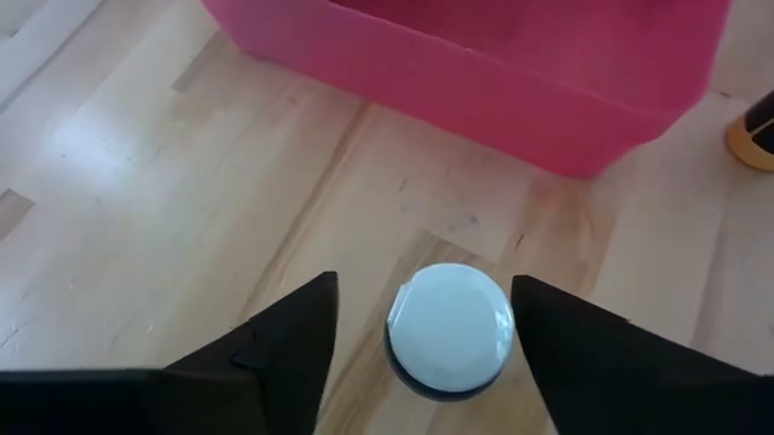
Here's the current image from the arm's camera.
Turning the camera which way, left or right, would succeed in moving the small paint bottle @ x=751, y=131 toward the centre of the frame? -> right
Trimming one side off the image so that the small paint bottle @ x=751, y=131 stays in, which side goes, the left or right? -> left
